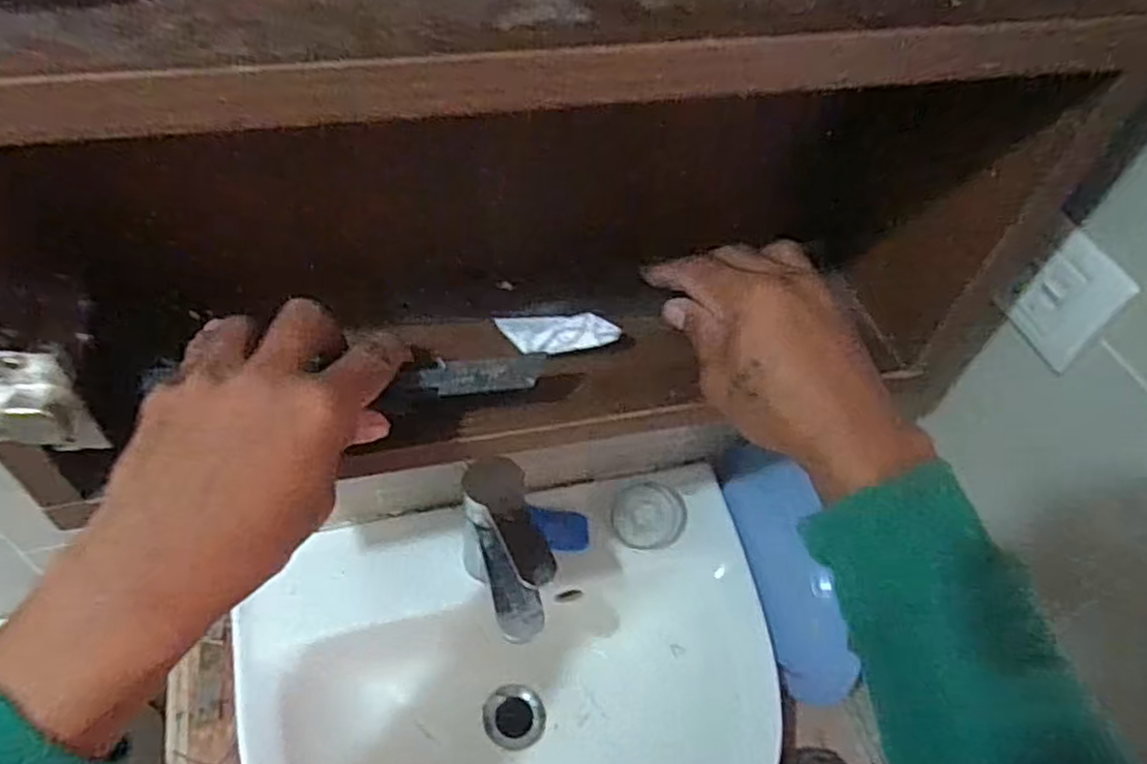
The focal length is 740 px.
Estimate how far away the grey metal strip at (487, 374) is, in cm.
37.4
